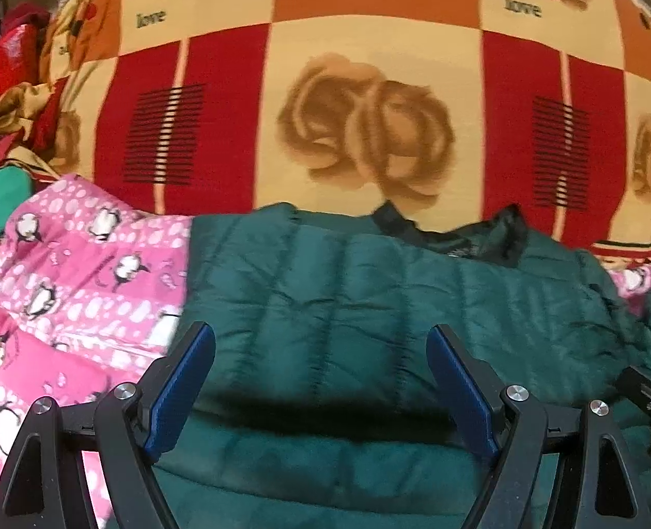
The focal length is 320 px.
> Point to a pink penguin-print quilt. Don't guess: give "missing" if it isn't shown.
(66, 283)
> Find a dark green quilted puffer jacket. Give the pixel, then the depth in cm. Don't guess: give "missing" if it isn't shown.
(376, 304), 22.1 cm
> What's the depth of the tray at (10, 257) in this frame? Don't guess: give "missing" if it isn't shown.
missing
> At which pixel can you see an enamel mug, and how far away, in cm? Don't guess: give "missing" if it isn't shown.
missing
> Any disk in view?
No
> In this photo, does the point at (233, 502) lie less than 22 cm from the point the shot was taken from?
Yes
